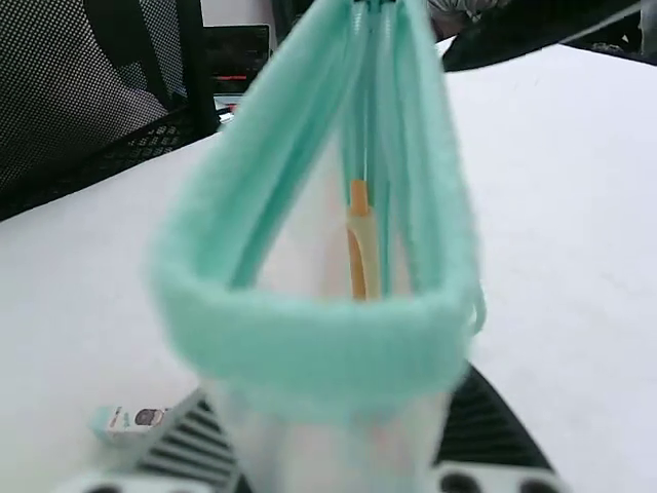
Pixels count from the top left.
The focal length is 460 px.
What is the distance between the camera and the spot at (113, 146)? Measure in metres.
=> The distance from the camera to the spot at (113, 146) is 0.683m.
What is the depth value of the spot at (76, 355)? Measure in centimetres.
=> The spot at (76, 355) is at a depth of 31.2cm.
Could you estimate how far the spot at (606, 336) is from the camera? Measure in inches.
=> The depth of the spot at (606, 336) is 11.0in.
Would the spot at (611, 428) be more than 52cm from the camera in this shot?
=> No
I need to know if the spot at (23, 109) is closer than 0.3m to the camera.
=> No
